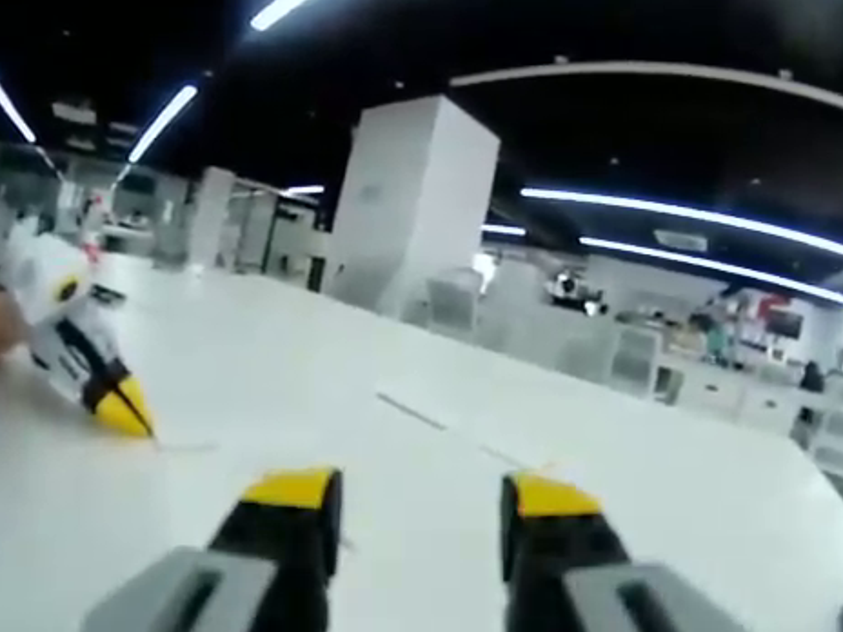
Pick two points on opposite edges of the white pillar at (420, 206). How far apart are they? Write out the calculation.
True size ~ 126.9 cm
Opposite edges: (342, 189), (484, 221)
Size in pixels = sqrt((484 - 342)**2 + (221 - 189)**2) = 146 px
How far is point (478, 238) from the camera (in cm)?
326.0
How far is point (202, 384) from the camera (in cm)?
38.5
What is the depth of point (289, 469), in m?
0.272
